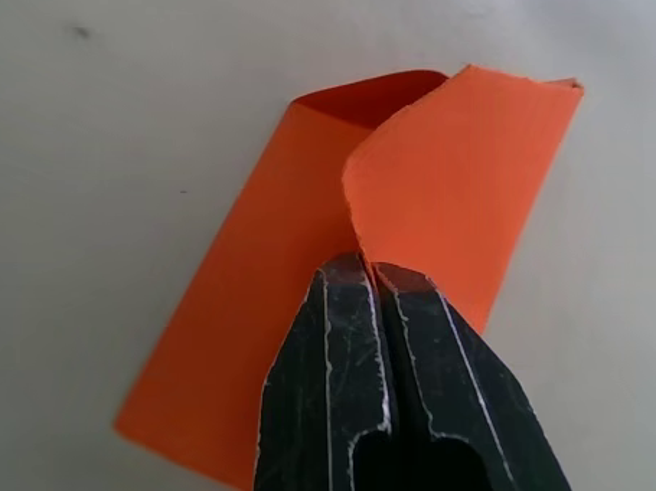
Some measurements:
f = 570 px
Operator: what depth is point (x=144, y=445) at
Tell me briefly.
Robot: In camera coordinates, point (x=144, y=445) has a depth of 10.2 centimetres.
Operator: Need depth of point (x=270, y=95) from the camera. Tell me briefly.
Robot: From the lens, point (x=270, y=95) is about 13.9 centimetres away.
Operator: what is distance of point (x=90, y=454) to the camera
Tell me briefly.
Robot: The estimated depth of point (x=90, y=454) from the camera is 10.0 centimetres.
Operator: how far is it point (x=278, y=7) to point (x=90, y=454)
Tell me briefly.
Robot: A string stretched from point (x=278, y=7) to point (x=90, y=454) would measure 11.4 centimetres.
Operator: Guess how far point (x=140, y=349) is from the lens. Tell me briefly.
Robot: The z-distance from the camera to point (x=140, y=349) is 10.8 centimetres.
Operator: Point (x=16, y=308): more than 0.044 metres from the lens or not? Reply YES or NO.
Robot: YES.
